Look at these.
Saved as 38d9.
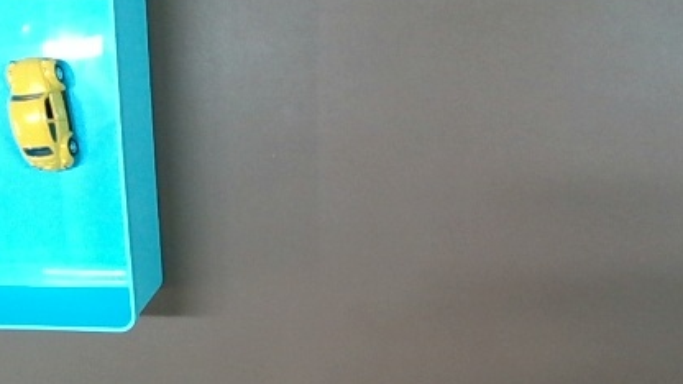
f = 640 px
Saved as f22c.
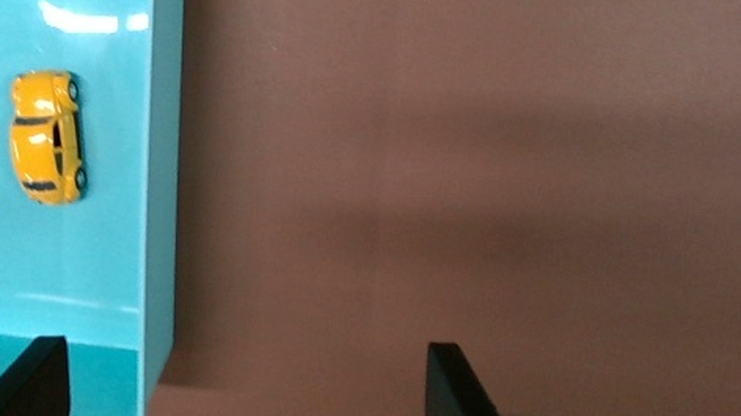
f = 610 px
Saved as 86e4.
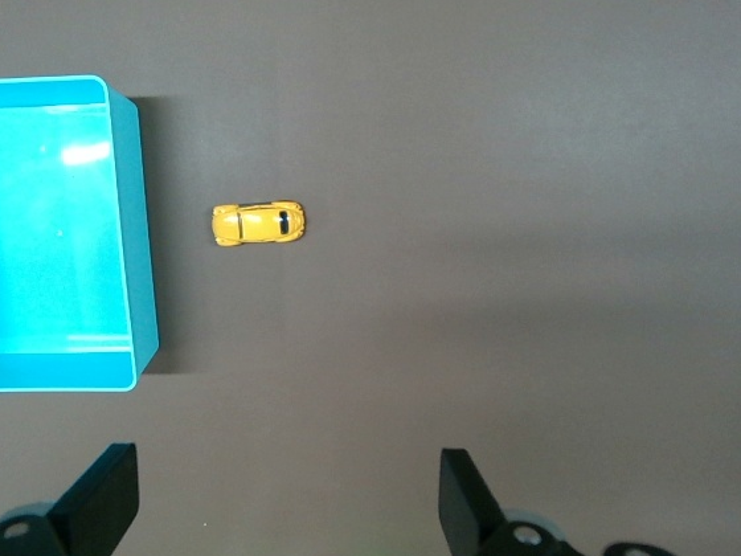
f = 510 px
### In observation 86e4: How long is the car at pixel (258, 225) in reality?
10.6 centimetres

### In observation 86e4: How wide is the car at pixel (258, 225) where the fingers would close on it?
4.3 centimetres

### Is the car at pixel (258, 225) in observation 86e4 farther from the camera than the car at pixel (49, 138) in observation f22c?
Yes

